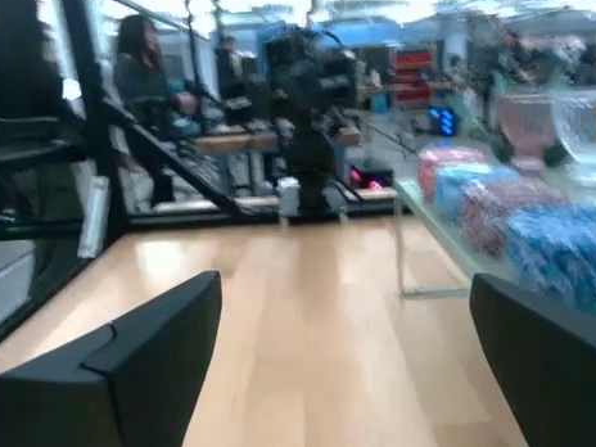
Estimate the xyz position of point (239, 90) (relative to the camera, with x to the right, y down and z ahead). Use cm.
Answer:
(-8.3, -18.9, 59.5)

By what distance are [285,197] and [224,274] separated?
0.756 ft

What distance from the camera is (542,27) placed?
3573 millimetres

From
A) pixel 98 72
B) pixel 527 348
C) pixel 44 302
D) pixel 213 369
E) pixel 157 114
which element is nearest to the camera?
pixel 527 348

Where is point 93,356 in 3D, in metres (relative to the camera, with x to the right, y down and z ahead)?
(-0.031, 0.020, 0.064)

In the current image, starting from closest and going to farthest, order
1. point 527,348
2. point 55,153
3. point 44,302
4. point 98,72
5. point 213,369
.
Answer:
point 527,348
point 213,369
point 44,302
point 98,72
point 55,153

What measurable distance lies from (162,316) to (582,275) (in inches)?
6.83

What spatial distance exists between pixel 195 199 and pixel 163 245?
0.592 ft

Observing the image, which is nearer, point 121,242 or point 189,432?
point 189,432

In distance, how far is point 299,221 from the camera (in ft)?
2.45

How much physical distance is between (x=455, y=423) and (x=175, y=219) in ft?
1.97

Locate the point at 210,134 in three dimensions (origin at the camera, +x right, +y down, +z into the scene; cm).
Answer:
(-42.9, -43.7, 205.3)

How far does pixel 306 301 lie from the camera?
0.49 m

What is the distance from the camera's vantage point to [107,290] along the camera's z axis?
0.55m

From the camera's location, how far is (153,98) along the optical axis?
2.06 m

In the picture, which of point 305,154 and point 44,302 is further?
point 305,154

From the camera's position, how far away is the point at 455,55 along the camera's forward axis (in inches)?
156.18

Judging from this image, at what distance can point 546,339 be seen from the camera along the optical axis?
0.07m

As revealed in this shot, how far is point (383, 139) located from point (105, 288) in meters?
4.01

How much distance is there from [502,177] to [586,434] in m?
0.25

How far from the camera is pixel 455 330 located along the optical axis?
40.9cm

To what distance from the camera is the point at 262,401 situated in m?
0.34

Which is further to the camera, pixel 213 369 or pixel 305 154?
pixel 305 154
